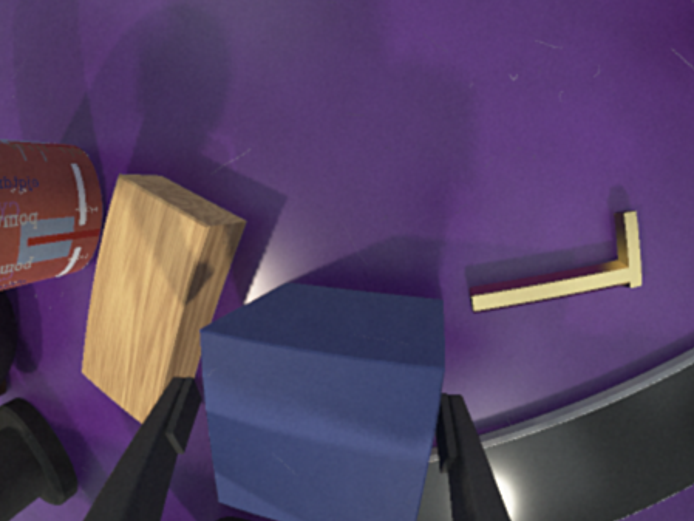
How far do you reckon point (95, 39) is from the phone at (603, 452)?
Approx. 11.9 inches
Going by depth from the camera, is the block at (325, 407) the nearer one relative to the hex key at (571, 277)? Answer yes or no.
Yes
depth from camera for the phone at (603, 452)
Approx. 4.6 inches
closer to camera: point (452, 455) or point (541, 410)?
Point (452, 455)
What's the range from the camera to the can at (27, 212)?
Approx. 4.5 inches
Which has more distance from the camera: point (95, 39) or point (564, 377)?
Point (95, 39)
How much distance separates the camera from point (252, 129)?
Approx. 5.5 inches
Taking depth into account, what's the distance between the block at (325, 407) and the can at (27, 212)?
Approx. 5.2 inches
